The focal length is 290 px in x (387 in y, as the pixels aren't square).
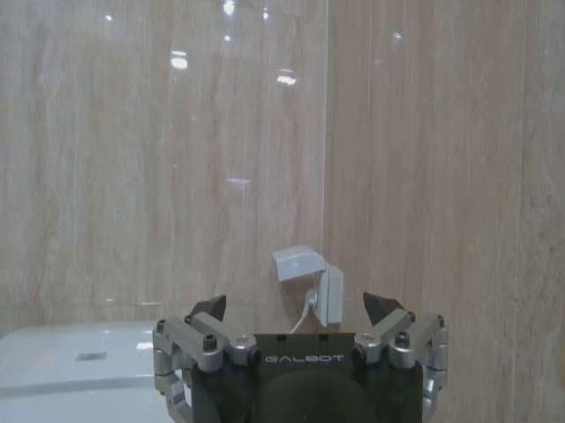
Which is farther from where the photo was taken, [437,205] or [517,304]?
[437,205]

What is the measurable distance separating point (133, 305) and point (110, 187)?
217 mm

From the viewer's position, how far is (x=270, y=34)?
2.501 ft

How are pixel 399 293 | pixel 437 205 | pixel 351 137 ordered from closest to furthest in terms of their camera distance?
pixel 437 205
pixel 399 293
pixel 351 137

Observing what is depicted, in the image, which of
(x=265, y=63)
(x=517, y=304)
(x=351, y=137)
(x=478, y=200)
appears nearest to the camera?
(x=517, y=304)

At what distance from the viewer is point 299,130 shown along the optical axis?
0.761 meters

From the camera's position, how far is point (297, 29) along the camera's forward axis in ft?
2.552

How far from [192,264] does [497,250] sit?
61.0 cm

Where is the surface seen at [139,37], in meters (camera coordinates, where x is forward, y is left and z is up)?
(0.701, 0.359, 0.333)

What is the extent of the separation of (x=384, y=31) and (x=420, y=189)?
0.791ft

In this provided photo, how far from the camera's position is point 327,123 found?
76.7cm

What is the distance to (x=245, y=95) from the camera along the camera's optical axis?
740 millimetres

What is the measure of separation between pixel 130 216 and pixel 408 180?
610mm

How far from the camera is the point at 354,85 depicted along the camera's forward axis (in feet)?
1.996

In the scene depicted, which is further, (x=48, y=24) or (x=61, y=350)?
(x=48, y=24)

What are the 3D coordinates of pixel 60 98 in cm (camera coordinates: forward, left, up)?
(66.2, 52.5, 20.8)

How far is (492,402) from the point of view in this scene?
0.274 m

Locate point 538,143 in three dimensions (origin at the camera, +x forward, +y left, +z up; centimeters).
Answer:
(23.9, -21.5, 4.7)

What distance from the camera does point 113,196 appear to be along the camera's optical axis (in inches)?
26.48

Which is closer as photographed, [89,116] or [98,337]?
[98,337]

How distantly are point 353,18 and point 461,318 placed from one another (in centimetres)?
51.3

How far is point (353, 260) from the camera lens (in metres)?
0.589

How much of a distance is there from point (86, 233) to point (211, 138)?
0.334 metres
